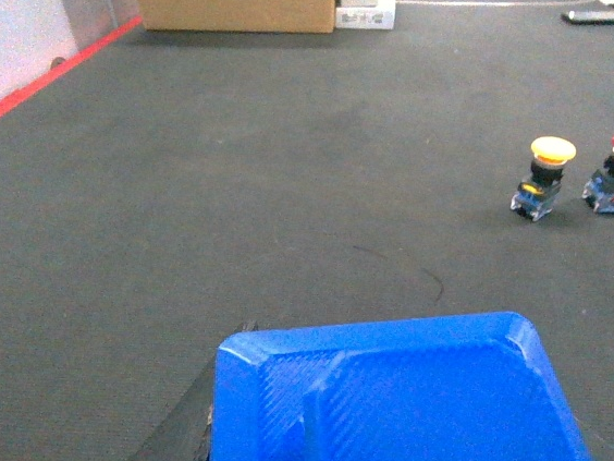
(1) Along the viewing direction, how far away is the spot at (28, 379)?
A: 3 centimeters
B: 32 centimeters
C: 15 centimeters
D: 7 centimeters
Solution: B
(2) which is nearer, the spot at (527, 262) or the spot at (219, 416)
A: the spot at (219, 416)
B: the spot at (527, 262)
Solution: A
(3) Report the depth value at the spot at (456, 377).
A: 7 centimeters
B: 13 centimeters
C: 9 centimeters
D: 19 centimeters
Solution: A
(4) Depth of the spot at (602, 238) from the viewer?
A: 43 centimeters
B: 19 centimeters
C: 29 centimeters
D: 13 centimeters
Solution: A
